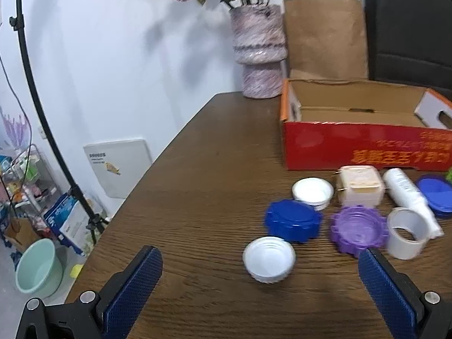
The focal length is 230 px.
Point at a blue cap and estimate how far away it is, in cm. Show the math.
Location: (289, 220)
Edges: (265, 215), (319, 226)
Size in pixels = √((319 - 265)² + (226 - 215)²) = 55 px
Real size ≈ 5.0 cm
Depth = focal length × real size / size in pixels = 230 × 5.0 / 55 = 20.9 cm
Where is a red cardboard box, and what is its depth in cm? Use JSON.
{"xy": [335, 124], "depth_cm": 25.1}
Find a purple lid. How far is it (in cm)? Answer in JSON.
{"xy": [358, 228], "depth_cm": 19.7}
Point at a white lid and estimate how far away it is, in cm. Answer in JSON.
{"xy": [268, 257], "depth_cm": 18.4}
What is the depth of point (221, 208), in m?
0.259
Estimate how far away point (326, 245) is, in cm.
20.4
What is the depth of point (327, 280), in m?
0.175
